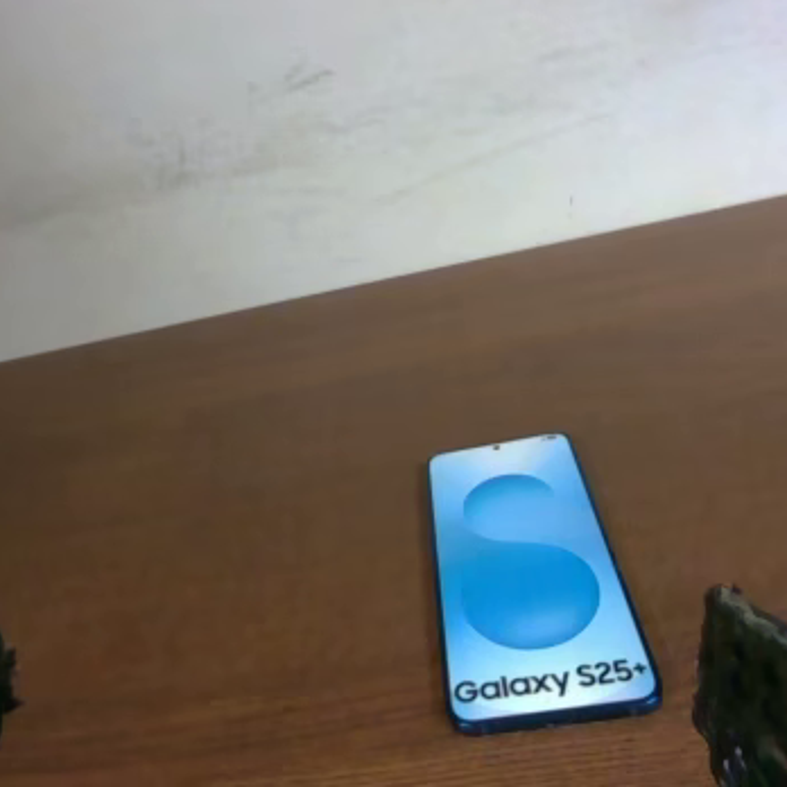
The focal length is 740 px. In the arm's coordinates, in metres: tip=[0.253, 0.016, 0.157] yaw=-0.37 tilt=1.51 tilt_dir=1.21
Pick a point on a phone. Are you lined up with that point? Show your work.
Phone: at (548, 659)
Going straight down, the gripper lands: below the image
Offset right in the image ≈ 0.038 m
Offset up in the image ≈ 0.121 m
Image right, in the arm's axes = (cos(yaw), sin(yaw)) = (cos(-0.37), sin(-0.37)) = (0.932, -0.362)
Image up, in the arm's axes = (-sin(yaw), cos(yaw)) = (0.362, 0.932)
Move = offset right * image right + offset up * image up = 0.038 * (0.932, -0.362) + 0.121 * (0.362, 0.932) = (0.079, 0.099) m
Goal = tip + move = (0.253, 0.016) + (0.079, 0.099) = (0.332, 0.115) m
Length of the move = sqrt(0.079^2 + 0.099^2) = 0.127 m
Lined up (within 0.02 m)? 0.127 >= 0.02, so no
